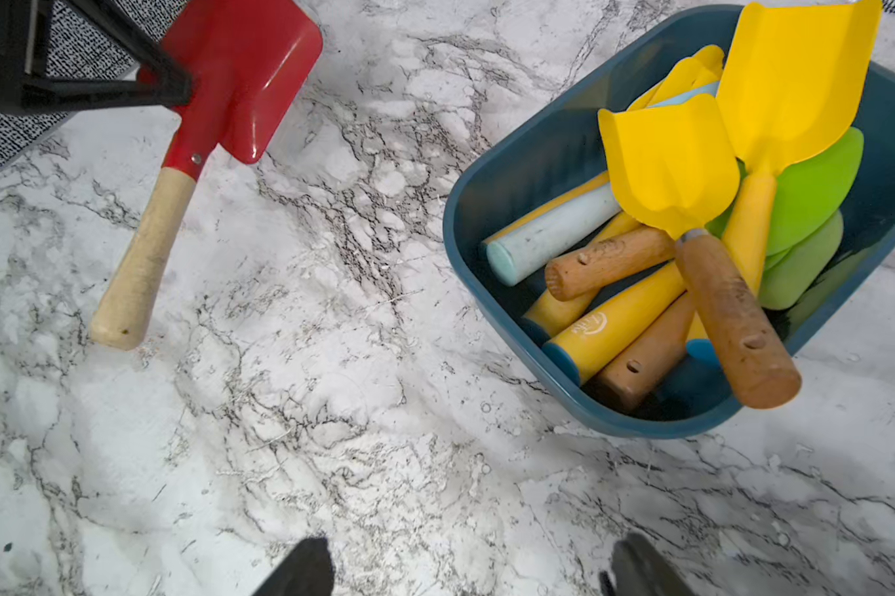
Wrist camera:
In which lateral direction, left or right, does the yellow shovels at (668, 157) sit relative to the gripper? right
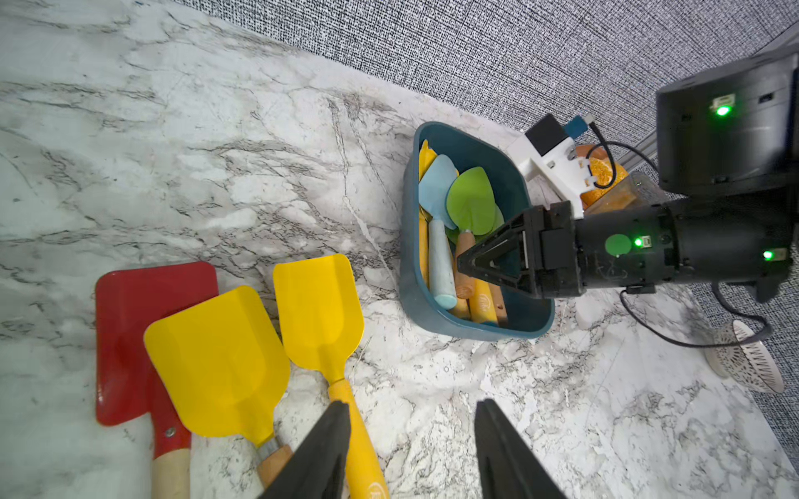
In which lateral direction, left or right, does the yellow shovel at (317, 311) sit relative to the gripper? left
